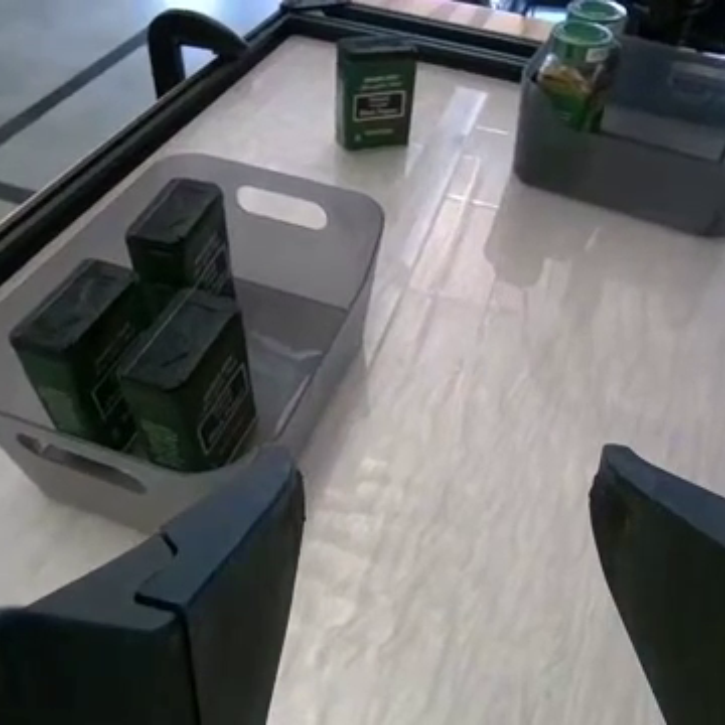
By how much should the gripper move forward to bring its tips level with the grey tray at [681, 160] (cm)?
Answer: Close to 38.8 cm.
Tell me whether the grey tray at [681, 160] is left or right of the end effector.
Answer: My answer: right.
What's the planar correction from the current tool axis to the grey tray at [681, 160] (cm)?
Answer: You'd move 20.0 cm to the right and 3.8 cm up.
